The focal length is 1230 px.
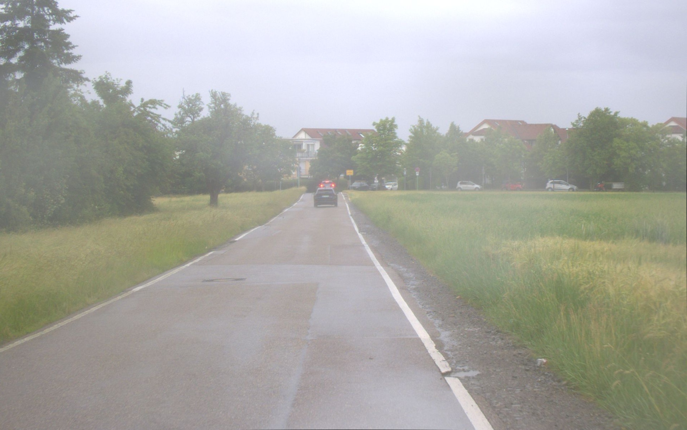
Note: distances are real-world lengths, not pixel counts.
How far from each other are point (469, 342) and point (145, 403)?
4.57 meters

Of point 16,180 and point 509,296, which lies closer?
point 509,296

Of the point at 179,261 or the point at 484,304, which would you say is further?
the point at 179,261

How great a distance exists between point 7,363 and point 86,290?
7.46m

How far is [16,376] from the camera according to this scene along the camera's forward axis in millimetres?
10526

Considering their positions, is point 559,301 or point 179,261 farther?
point 179,261

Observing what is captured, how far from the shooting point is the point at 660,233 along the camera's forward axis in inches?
874

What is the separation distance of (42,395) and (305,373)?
2.23 meters

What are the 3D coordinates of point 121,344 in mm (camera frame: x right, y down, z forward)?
(-2269, 1367, 12648)

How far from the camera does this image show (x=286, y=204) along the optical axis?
7269 cm

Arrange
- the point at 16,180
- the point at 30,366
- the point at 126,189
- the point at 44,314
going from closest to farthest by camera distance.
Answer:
the point at 30,366 < the point at 44,314 < the point at 16,180 < the point at 126,189

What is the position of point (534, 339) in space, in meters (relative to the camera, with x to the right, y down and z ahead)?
(1.85, 1.23, 11.74)

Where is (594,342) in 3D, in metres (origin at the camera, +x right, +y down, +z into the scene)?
(2.01, 1.03, 9.73)

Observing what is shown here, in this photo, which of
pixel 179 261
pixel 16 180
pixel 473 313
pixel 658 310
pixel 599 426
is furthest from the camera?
pixel 16 180

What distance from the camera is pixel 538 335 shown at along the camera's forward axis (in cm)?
1175

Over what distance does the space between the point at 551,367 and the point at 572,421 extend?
2.28 meters

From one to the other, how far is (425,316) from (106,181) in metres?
46.3

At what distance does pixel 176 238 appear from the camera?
28.2 m

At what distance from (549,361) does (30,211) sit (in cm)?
4085

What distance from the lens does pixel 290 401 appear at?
8.98 metres

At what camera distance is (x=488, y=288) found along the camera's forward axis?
16329 millimetres

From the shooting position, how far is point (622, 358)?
8664 millimetres

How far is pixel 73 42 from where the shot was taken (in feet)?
187
